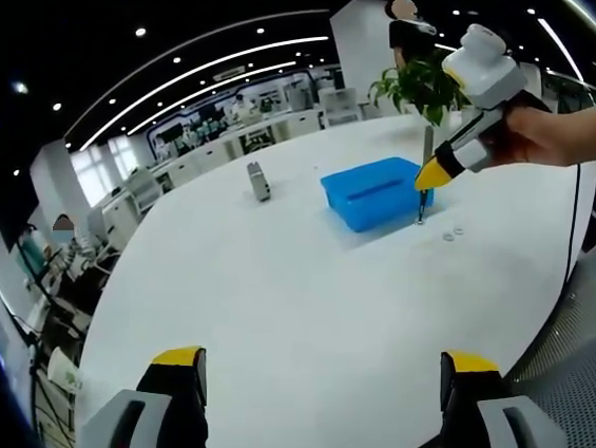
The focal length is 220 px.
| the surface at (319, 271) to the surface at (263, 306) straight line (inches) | 3 |
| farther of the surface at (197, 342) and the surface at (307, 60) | surface at (307, 60) |
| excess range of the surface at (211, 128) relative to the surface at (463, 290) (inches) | 181 |
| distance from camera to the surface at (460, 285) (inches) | 7 |
